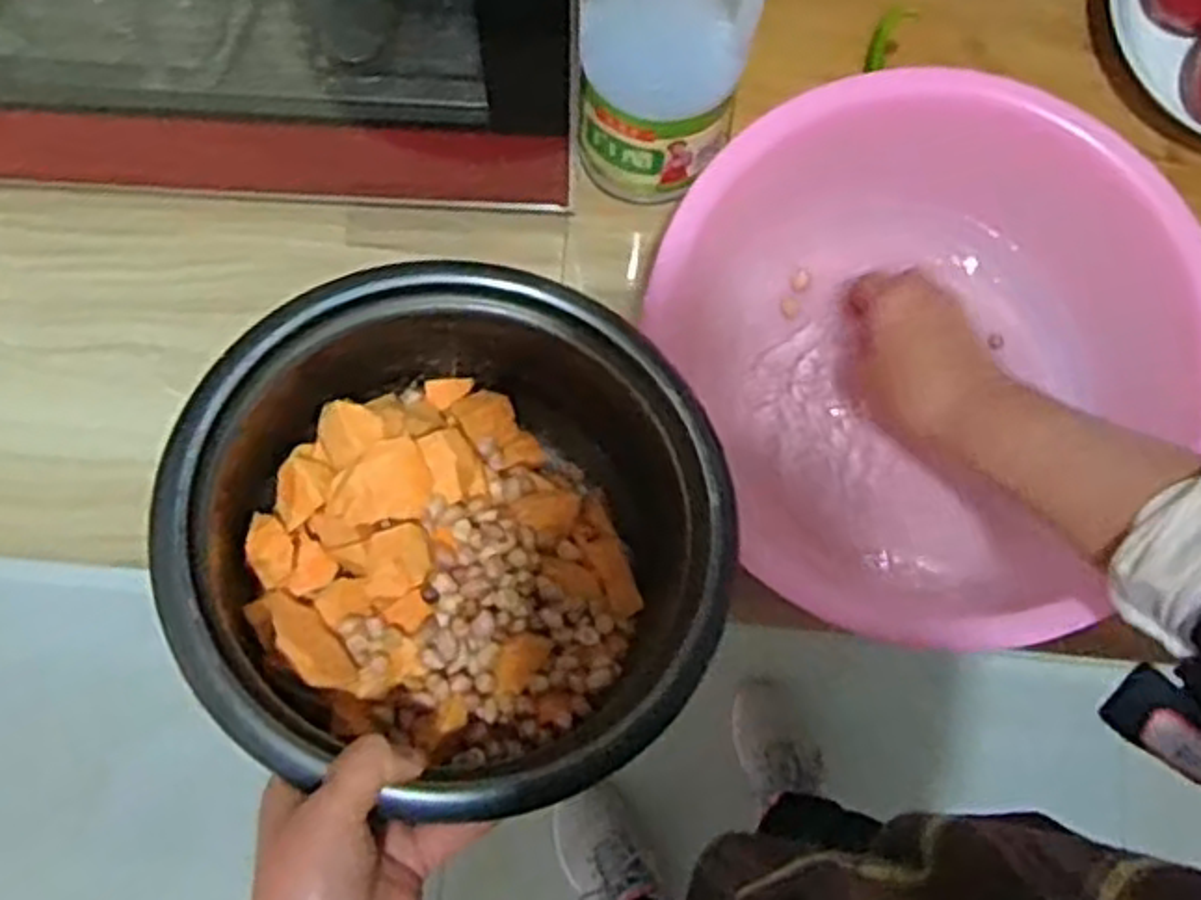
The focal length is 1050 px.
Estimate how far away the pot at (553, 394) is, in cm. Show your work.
Edges: (147, 539), (737, 539)
Physical size ≈ 27.0 cm
Apparent size = 737 − 147 = 590 px
Distance from the camera = focal length × physical size / apparent size = 1050 × 27.0 / 590 = 48.1 cm
